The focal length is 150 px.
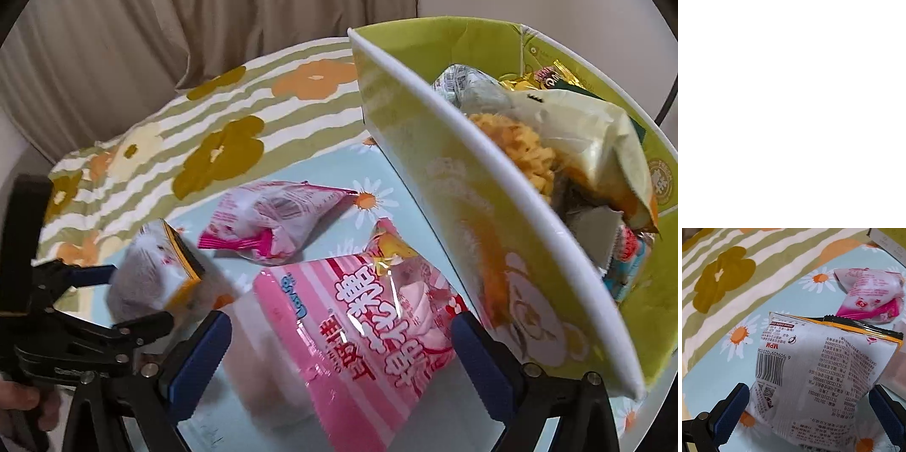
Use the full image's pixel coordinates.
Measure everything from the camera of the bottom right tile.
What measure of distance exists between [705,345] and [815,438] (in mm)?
368

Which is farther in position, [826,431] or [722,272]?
[722,272]

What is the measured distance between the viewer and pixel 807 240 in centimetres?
46.9

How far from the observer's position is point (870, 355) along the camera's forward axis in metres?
0.09

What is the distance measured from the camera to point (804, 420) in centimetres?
8.3

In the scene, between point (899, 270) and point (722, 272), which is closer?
point (899, 270)

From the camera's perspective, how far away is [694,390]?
154 millimetres

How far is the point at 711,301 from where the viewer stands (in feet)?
1.33

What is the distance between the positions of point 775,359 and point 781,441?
97 mm

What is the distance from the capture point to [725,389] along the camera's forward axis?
0.15 metres

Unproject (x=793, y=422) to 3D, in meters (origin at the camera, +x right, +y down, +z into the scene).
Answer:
(-0.001, 0.054, 0.086)

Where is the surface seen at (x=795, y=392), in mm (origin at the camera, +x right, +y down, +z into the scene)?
(0, 33, 89)

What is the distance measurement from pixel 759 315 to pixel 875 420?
0.609 ft

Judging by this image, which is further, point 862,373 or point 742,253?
point 742,253

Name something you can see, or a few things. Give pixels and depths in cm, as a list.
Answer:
- green-striped flowered pillow (689, 293): 44.0 cm
- light blue daisy cloth (718, 379): 15.5 cm
- small pink-and-white pouch (872, 293): 11.8 cm

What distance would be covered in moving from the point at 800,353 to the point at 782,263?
431mm

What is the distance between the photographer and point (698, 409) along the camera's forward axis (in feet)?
0.47

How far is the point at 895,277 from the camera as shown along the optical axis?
114 millimetres
